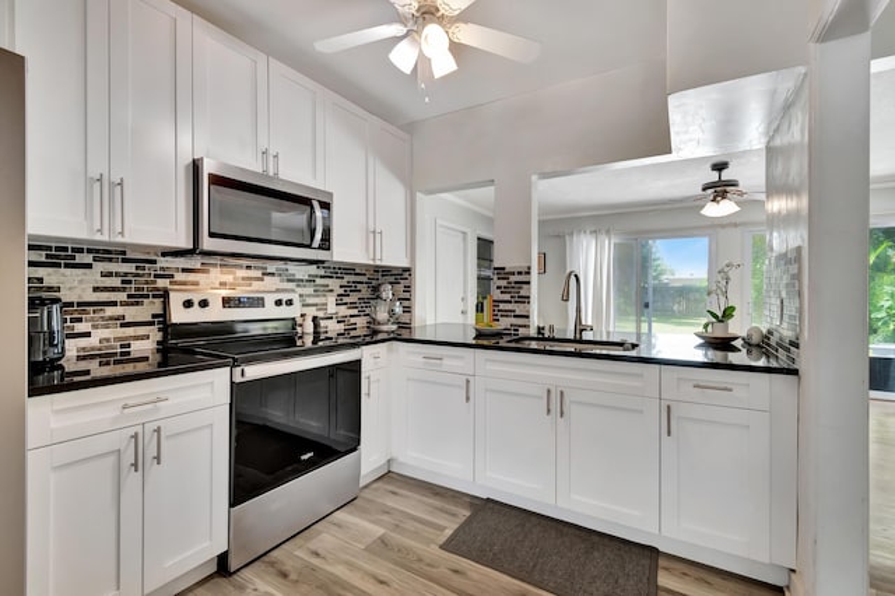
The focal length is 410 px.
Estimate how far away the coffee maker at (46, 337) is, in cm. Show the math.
Opposite edges: (45, 296), (44, 370)
Physical size ≈ 26.4 cm
Apparent size = √((45 - 44)² + (370 - 296)²) = 74 px
Depth = focal length × physical size / apparent size = 410 × 26.4 / 74 = 146.3 cm
